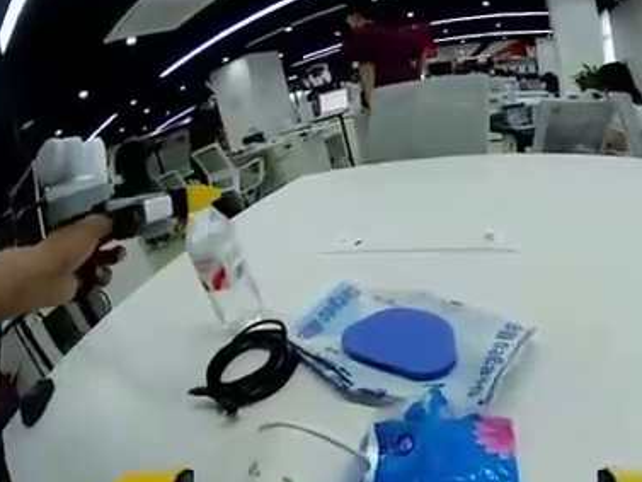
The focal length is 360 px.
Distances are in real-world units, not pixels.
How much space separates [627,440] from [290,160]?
145.80 inches

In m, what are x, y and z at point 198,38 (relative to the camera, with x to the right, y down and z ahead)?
(-1.825, -2.920, 4.296)

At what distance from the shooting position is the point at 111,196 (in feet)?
1.09

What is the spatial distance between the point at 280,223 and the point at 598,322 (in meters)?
0.67

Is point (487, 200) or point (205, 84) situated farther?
point (205, 84)

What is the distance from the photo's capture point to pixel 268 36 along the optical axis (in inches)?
198.48

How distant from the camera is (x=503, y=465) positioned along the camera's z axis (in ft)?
0.52

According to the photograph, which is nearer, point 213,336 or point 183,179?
point 213,336

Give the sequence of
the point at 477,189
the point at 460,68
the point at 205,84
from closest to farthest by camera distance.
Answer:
the point at 477,189
the point at 460,68
the point at 205,84

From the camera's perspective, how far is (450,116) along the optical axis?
1.03 metres

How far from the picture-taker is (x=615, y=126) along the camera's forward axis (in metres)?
1.23

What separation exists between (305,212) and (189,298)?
0.36 m

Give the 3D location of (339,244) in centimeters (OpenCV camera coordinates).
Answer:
(3.1, 0.6, 59.3)

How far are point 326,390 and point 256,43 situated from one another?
238.68 inches

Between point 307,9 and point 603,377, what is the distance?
217.79 inches

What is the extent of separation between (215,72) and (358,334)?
20.109 ft

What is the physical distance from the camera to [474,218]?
54.3 cm

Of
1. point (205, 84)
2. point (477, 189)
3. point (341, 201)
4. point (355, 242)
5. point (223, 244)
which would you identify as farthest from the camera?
point (205, 84)

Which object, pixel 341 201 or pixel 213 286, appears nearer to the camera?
pixel 213 286

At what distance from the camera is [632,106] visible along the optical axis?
46.49 inches

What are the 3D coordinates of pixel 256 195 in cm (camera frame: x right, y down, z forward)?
(-65.4, -47.4, 356.5)

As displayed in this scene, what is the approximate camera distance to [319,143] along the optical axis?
12.301ft

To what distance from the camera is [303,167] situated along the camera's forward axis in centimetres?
374.1
